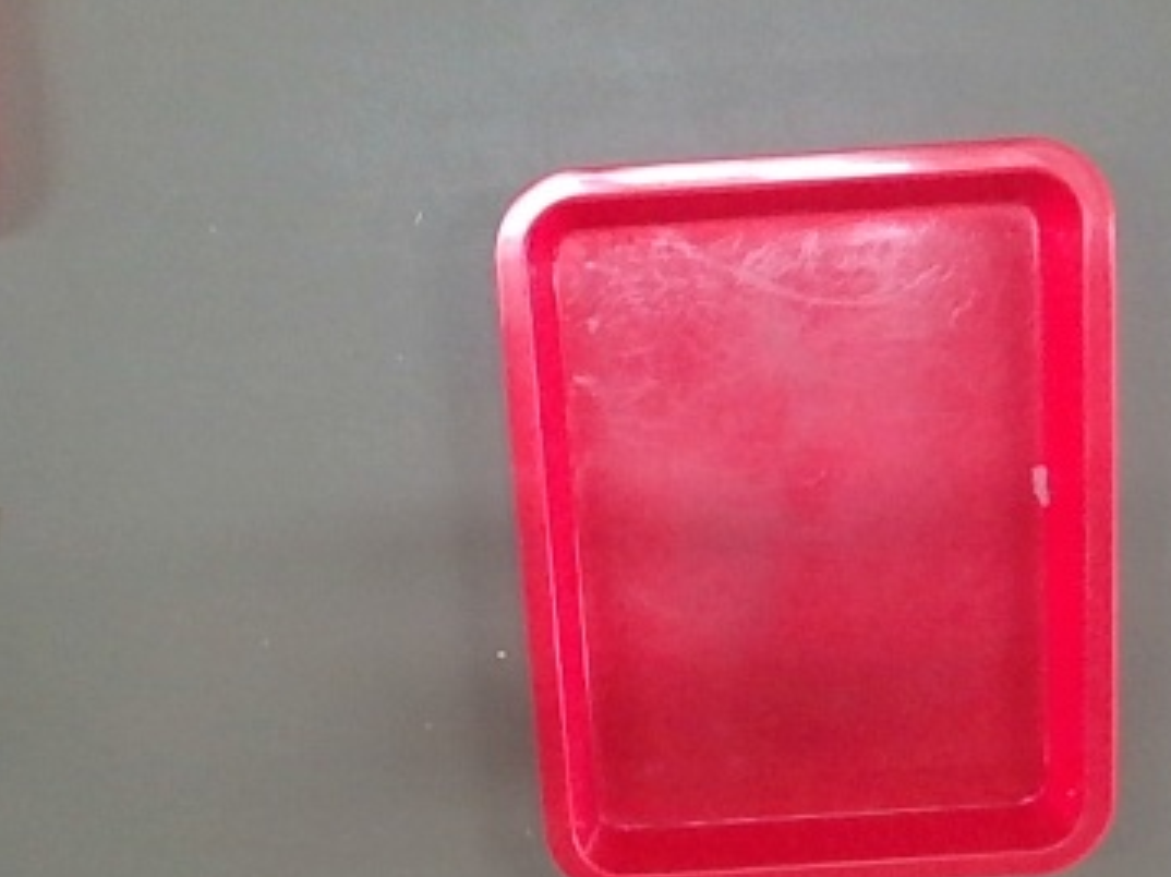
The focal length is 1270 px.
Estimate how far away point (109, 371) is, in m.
0.579
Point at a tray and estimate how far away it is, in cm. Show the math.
Location: (816, 387)
Edge pixels: (520, 543), (1114, 500)
Size in pixels = sqrt((1114 - 520)^2 + (543 - 500)^2) = 596 px
Actual size ≈ 26.6 cm
Depth = focal length * actual size / size in pixels = 1270 * 26.6 / 596 = 56.7 cm
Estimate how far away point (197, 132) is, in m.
0.559
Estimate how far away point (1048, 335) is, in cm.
56.9
